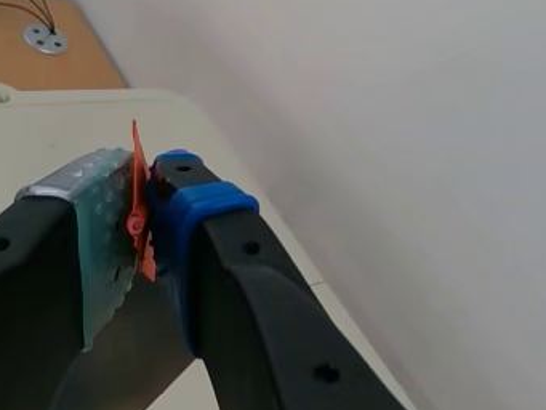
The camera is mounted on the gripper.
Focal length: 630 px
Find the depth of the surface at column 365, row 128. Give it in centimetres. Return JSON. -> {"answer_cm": 71.9}
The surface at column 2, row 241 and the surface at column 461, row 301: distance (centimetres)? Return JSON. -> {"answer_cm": 63.8}
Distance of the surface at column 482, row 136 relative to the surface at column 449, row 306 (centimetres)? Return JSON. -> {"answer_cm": 18.3}
